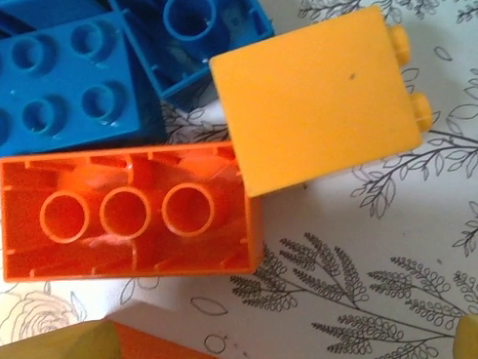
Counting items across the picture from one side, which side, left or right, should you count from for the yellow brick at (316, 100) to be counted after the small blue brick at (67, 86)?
left
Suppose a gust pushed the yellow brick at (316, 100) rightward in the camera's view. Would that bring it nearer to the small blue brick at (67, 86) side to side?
no
